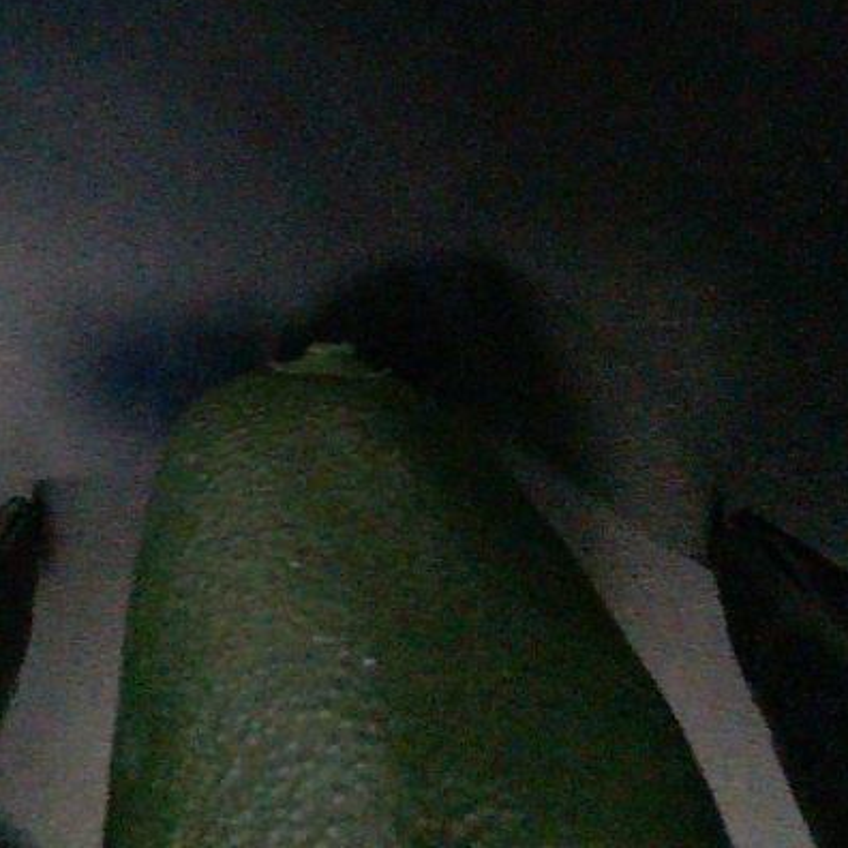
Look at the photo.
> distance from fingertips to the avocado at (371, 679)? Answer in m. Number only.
0.04
